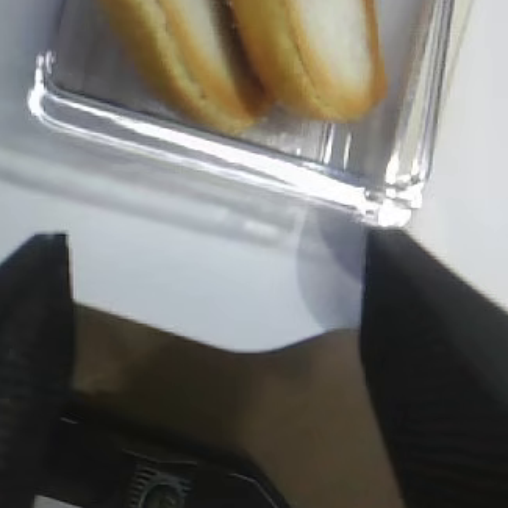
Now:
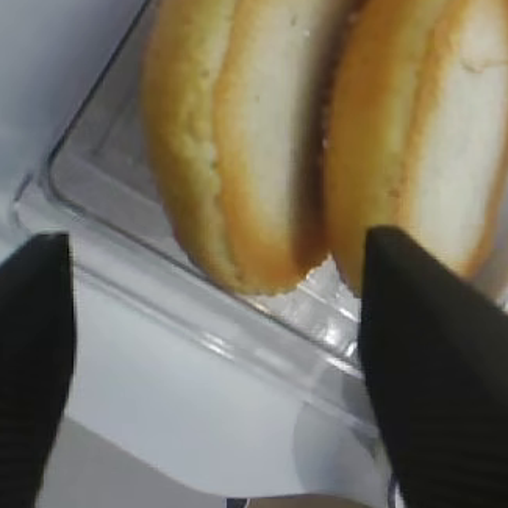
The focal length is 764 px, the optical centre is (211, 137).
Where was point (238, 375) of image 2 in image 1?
[239, 247]
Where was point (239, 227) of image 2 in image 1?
[189, 52]
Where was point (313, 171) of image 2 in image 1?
[230, 32]
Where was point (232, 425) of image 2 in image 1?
[248, 288]
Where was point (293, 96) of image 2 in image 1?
out of view
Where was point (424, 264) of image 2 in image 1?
on the gripper
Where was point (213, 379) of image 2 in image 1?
[220, 254]
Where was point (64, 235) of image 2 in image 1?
on the gripper
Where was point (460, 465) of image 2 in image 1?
on the gripper
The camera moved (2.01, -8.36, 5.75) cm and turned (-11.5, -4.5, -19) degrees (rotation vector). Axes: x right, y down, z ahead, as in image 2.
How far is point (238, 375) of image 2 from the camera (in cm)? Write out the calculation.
In image 1: (239, 247)
Lens distortion: small
Corrected for the turn = (239, 247) rotated by (11.5, 4.5, 19) degrees = (286, 109)
Shift in y = 109 - 375 = -266 px
Pixels from centre = 109 - 137 = -28 px
Depth = (focal length × move down - pixels from centre × move ahead) / shift = (764 × (-8.36) - (-28) × 5.75) / (-266) = (-6387.04 - (-161)) / (-266) = -6226.04 / (-266) = 23.4 cm
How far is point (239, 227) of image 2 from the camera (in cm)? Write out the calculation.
In image 1: (189, 52)
Lens distortion: small
Corrected for the turn = (189, 52) rotated by (11.5, 4.5, 19) degrees = (305, -99)
Shift in y = -99 - 227 = -326 px
Pixels from centre = -99 - 137 = -236 px
Depth = (focal length × move down - pixels from centre × move ahead) / shift = (764 × (-8.36) - (-236) × 5.75) / (-326) = (-6387.04 - (-1357)) / (-326) = -5030.04 / (-326) = 15.4 cm
